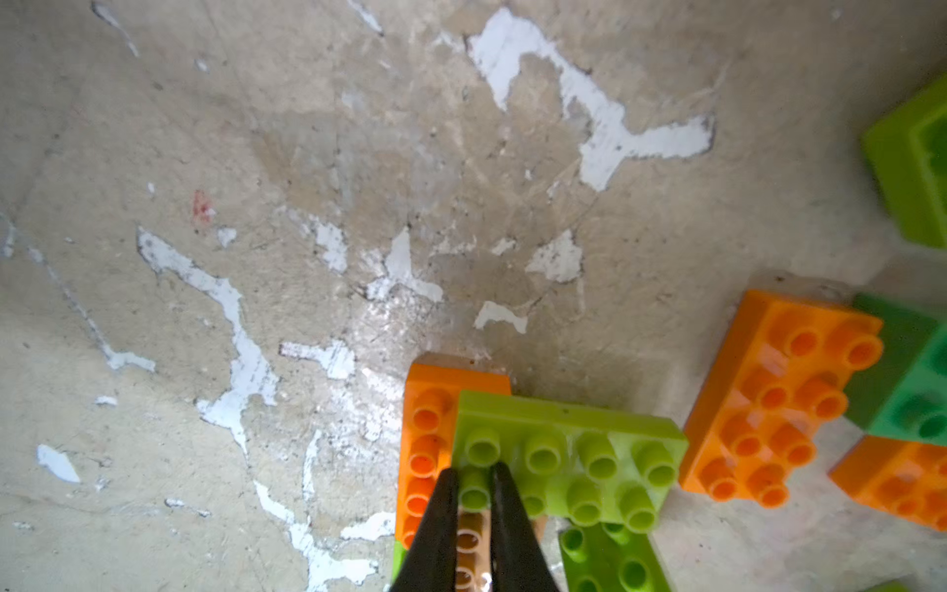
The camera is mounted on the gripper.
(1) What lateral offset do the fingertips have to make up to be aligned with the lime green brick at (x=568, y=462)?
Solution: Right: 2.7 cm
